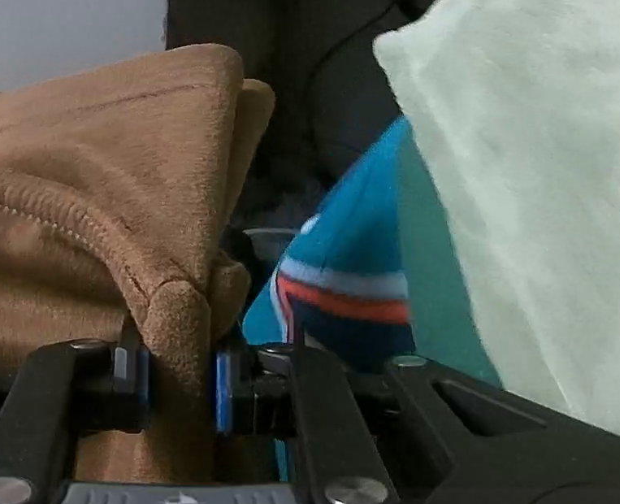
Query: Check the photo: how much farther is pixel x=561, y=294 than pixel x=532, y=423? A rough figure will do.
Result: Pixel x=561, y=294 sits 3 cm further back.
Query: Estimate the camera's range to pixel x=608, y=0. A rough figure will do.
Result: Pixel x=608, y=0 sits about 11 cm away.
Query: Pixel x=531, y=272 is how far from the camera? A rough figure will do.
Result: That's 12 cm.
Query: What's the 3D distance pixel x=608, y=0 to pixel x=411, y=67? A rough figure will do.
Result: Roughly 7 cm.
Query: Tell me how far it is between pixel x=501, y=102 and pixel x=561, y=294. A rough figure will do.
Result: Close to 5 cm.
Query: Which sits further from the lens, pixel x=501, y=102 or pixel x=411, y=67?
Result: Farther: pixel x=411, y=67
